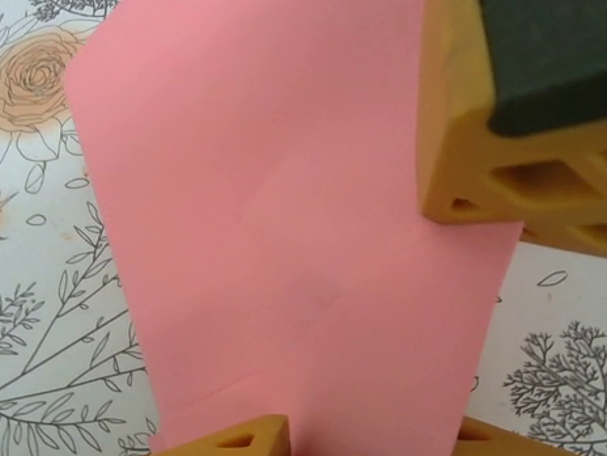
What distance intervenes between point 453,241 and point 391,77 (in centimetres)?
3.7

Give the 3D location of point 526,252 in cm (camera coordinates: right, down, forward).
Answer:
(5.6, 0.6, 12.4)

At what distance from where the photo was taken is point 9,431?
13.3 centimetres

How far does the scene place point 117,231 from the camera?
0.469ft

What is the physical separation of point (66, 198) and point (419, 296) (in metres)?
0.120

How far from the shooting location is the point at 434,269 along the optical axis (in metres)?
0.079

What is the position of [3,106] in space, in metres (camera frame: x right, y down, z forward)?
(-0.099, -0.040, 0.178)

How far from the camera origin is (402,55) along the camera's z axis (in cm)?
9.7

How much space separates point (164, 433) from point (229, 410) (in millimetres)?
26

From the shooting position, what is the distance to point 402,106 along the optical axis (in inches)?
3.71

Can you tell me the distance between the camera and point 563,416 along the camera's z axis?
0.108 meters

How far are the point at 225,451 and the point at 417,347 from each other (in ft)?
0.106

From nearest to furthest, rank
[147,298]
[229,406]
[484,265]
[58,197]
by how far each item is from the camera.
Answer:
[484,265] < [229,406] < [147,298] < [58,197]

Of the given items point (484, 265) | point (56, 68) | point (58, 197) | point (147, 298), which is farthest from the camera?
point (56, 68)

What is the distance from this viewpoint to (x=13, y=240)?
156mm

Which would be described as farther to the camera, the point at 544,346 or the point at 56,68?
the point at 56,68

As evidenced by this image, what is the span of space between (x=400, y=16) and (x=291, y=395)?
75 millimetres

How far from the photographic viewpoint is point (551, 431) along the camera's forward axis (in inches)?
4.23

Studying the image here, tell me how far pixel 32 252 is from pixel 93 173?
0.029 metres

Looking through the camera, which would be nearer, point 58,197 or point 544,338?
point 544,338

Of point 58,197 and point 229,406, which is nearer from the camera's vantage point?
point 229,406

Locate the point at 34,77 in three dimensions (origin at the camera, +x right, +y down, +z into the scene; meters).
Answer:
(-0.090, -0.050, 0.181)

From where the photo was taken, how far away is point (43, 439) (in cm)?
13.1
